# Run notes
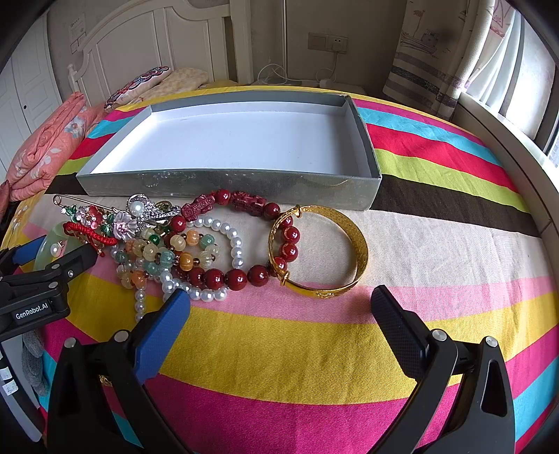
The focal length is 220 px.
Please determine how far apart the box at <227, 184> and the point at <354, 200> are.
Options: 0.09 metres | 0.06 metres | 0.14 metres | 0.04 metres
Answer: 0.09 metres
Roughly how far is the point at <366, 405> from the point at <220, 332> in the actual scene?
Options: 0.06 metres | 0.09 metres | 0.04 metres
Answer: 0.09 metres
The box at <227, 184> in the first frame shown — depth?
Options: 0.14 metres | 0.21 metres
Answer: 0.14 metres
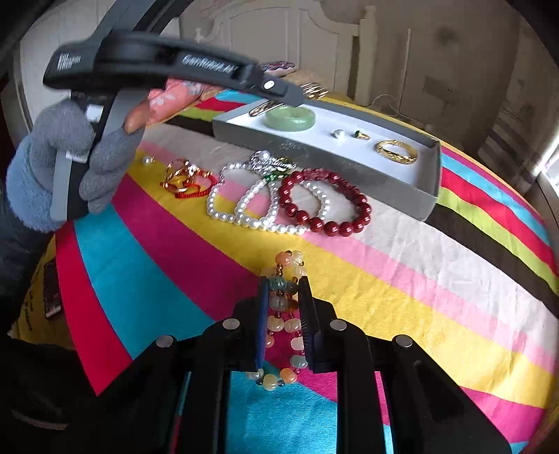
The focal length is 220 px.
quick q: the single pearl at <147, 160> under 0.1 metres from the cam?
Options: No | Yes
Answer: No
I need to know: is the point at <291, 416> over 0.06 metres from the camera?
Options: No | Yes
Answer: Yes
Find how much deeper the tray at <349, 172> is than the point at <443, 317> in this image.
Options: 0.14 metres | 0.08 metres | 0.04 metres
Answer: 0.08 metres
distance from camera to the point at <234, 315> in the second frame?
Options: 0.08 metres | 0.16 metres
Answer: 0.08 metres
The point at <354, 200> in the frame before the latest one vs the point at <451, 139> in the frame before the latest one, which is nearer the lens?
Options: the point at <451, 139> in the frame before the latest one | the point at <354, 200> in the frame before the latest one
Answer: the point at <354, 200> in the frame before the latest one
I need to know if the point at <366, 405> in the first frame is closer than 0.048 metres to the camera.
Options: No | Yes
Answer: No
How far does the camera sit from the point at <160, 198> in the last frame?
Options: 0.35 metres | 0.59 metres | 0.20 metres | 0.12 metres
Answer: 0.20 metres
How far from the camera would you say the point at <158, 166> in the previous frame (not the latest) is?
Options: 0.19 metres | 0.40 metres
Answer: 0.19 metres
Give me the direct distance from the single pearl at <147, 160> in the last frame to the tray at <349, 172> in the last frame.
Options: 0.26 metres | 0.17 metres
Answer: 0.26 metres
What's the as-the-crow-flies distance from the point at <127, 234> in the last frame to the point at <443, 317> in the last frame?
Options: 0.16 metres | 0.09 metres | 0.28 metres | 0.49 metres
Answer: 0.28 metres
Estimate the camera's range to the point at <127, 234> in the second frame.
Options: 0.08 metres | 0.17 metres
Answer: 0.17 metres
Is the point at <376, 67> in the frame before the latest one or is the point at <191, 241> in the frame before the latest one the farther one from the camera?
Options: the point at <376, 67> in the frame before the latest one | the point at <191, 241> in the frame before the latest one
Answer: the point at <376, 67> in the frame before the latest one
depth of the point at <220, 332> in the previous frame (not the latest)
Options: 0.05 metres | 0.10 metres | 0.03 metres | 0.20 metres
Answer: 0.10 metres
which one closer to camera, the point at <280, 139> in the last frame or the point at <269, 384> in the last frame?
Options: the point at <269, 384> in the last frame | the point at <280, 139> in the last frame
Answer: the point at <269, 384> in the last frame
